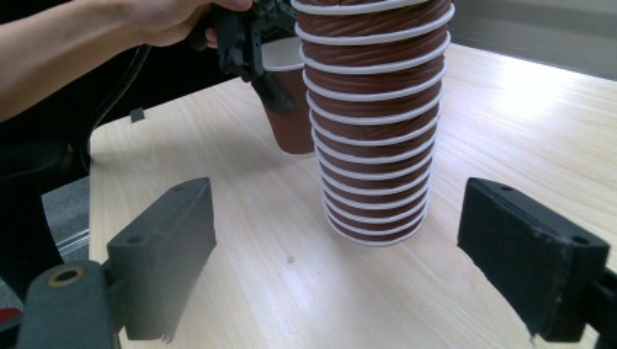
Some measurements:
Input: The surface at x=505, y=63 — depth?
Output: 458 mm
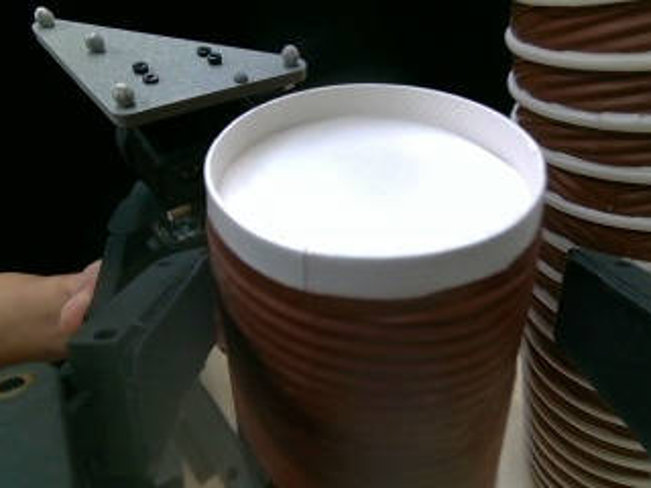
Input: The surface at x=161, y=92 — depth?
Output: 140 mm
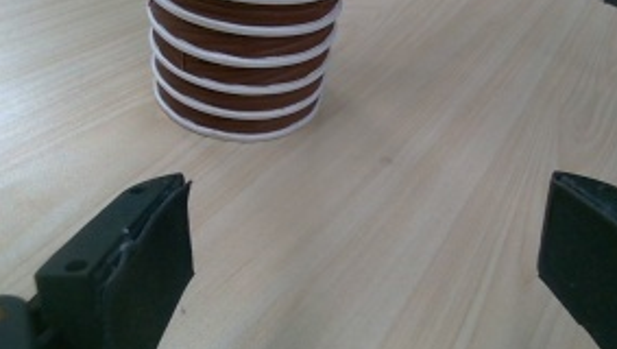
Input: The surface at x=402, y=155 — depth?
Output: 238 mm
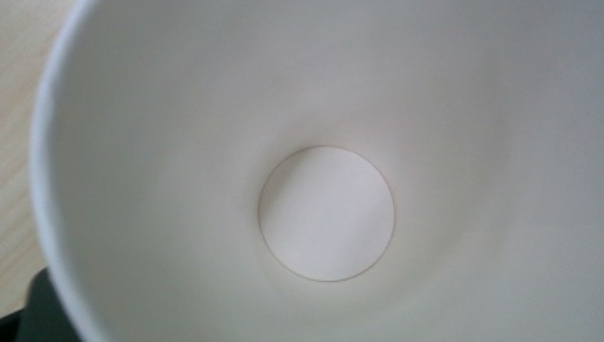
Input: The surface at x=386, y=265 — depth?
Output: 97 mm
